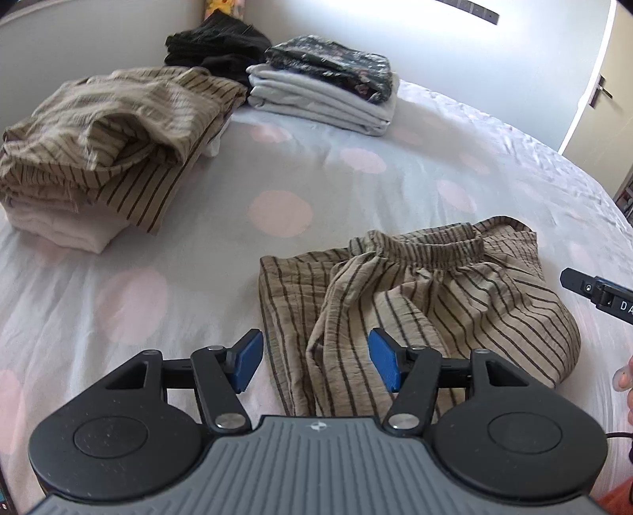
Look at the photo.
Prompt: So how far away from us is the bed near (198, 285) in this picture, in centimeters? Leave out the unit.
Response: 23.0

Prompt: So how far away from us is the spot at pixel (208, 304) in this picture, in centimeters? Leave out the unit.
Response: 22.1

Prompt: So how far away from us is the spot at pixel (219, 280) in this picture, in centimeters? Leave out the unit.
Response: 23.8

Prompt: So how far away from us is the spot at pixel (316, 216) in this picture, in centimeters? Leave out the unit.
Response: 31.3

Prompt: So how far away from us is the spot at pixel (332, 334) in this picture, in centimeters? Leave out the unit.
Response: 17.6

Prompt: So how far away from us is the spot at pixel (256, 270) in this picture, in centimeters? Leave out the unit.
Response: 25.3

